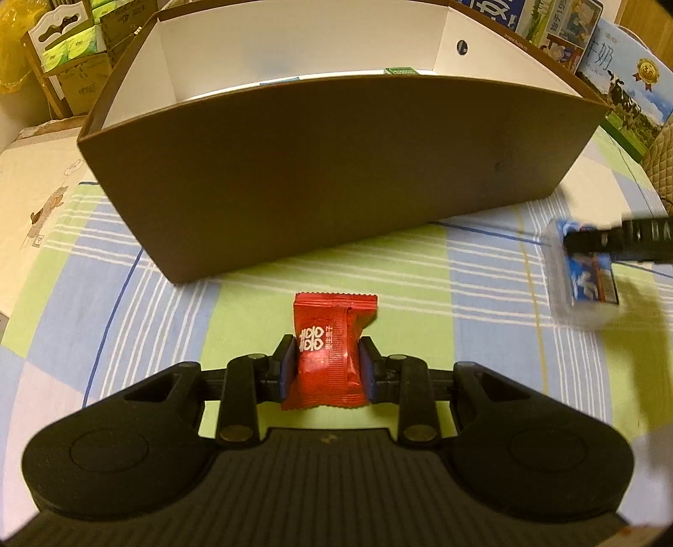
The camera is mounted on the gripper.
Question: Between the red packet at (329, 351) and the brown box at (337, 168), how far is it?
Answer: 3.5 in

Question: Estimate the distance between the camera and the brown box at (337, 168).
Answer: 5.8 in

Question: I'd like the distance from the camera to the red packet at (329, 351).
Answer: 5.8 in

